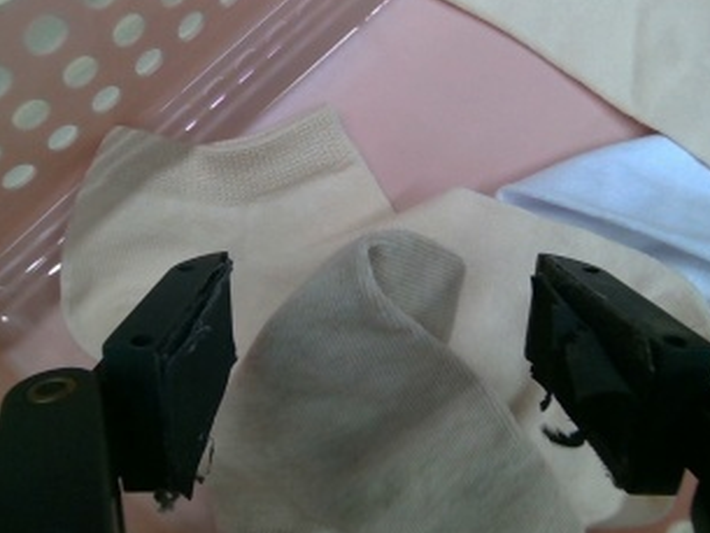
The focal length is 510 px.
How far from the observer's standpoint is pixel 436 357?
0.101m

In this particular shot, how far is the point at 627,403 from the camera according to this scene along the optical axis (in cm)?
7.0

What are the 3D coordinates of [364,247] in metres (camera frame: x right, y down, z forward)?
(0.001, -0.003, 0.083)

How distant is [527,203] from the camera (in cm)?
14.6

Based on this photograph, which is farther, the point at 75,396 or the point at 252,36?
the point at 252,36

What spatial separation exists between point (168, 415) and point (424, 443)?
6.7 centimetres

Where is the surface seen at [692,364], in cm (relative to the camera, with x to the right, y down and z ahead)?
(4.3, 1.3, 6.6)

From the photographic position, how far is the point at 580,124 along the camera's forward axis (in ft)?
0.543

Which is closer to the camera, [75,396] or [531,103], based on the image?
[75,396]

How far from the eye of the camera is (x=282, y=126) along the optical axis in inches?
5.83

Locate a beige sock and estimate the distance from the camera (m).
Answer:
(394, 368), 0.102 m

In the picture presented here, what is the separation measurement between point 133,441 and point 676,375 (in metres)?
0.072

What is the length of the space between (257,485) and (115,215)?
3.22 inches

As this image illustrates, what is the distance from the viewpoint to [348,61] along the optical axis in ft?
0.522

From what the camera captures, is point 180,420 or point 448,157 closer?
point 180,420

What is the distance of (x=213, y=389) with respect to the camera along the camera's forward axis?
0.086 meters

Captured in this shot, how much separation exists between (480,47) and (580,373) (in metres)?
0.123

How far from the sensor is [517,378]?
13.4 cm
